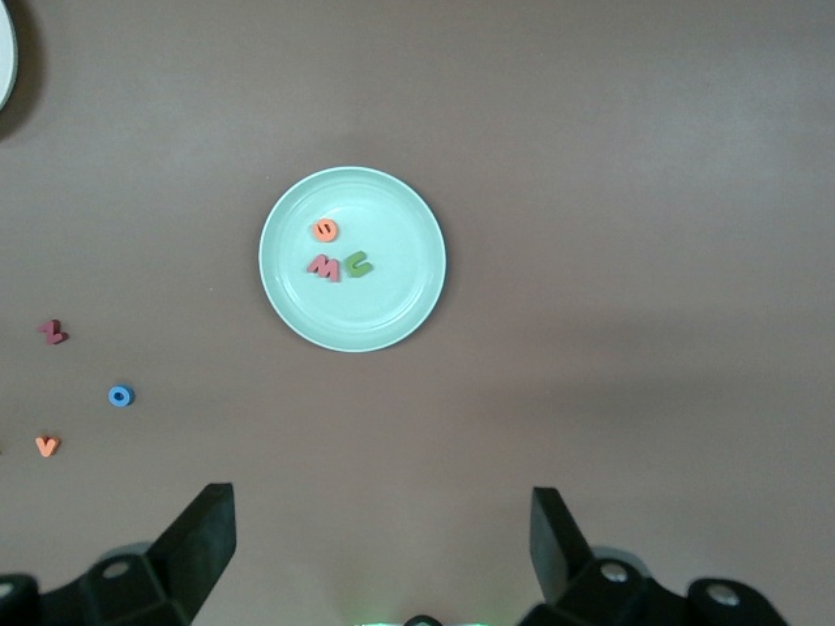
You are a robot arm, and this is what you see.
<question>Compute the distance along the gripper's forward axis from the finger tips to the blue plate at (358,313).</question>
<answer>I'd say 41 centimetres.</answer>
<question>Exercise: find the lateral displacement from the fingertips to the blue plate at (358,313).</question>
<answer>6 centimetres left or so.</answer>
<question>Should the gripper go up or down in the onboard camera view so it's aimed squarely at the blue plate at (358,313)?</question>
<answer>Move the hand up.</answer>
